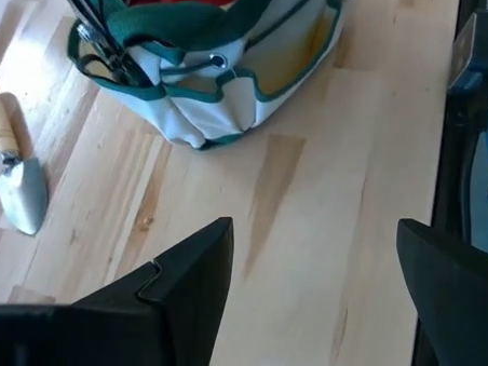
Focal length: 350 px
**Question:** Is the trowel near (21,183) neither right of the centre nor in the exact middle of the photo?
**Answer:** yes

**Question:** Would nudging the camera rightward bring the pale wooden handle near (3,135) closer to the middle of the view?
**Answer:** no

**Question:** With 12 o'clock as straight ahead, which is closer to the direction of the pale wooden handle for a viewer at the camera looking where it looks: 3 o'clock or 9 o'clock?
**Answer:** 9 o'clock

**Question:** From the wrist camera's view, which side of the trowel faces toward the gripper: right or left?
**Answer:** right

